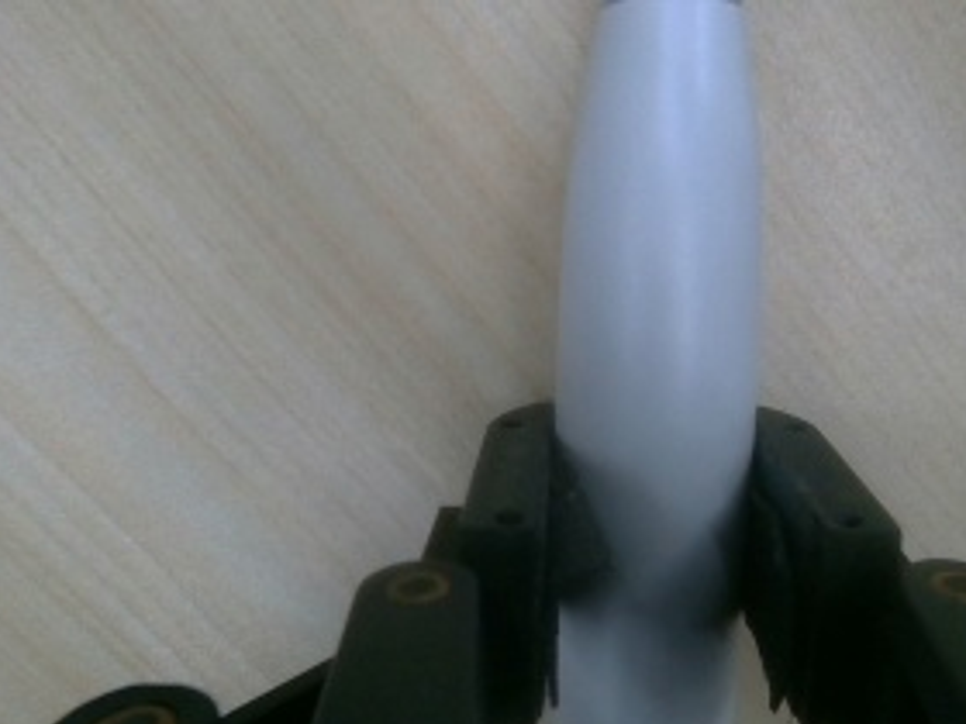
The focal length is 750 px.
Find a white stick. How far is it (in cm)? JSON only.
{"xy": [660, 267], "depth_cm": 8.0}
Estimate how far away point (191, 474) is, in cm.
11.7
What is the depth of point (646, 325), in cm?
8.1
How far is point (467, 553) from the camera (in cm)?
7.2
